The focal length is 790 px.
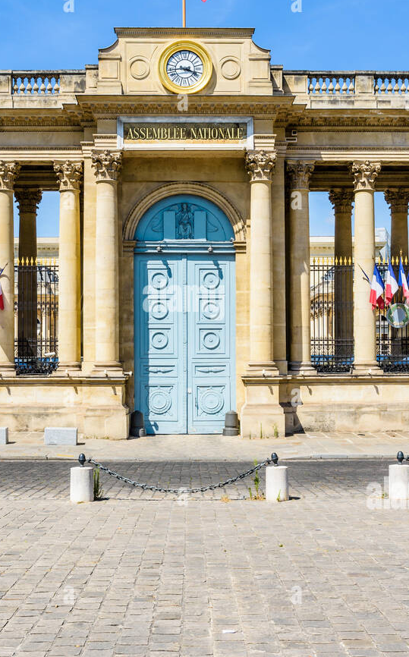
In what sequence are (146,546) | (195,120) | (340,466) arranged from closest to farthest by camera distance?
(146,546) < (340,466) < (195,120)

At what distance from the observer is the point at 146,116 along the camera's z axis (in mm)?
23378

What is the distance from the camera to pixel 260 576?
814 cm

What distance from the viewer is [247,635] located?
636 cm

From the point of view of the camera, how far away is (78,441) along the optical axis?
72.3 feet

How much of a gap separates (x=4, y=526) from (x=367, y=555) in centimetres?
488

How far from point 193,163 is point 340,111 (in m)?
4.83

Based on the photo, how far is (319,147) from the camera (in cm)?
2509

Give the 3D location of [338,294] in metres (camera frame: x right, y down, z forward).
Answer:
(4.76, -1.20, 28.12)

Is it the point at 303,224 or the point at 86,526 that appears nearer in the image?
the point at 86,526

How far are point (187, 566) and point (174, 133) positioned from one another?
677 inches

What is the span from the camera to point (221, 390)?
80.1ft

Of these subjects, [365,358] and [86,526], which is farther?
[365,358]

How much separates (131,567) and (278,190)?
1762 cm

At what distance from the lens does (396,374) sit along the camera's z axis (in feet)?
81.8

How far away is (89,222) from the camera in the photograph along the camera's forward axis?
24.3 m

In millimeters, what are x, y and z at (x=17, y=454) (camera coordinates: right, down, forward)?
(-4507, 3020, 18815)

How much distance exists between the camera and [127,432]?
23.0 metres

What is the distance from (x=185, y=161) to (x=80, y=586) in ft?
60.9

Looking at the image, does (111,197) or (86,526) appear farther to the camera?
(111,197)

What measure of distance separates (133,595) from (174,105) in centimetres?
1826

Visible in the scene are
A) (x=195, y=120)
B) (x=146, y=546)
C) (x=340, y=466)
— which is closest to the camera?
(x=146, y=546)

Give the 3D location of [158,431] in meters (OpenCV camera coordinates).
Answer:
(-1.40, 3.16, 24.18)
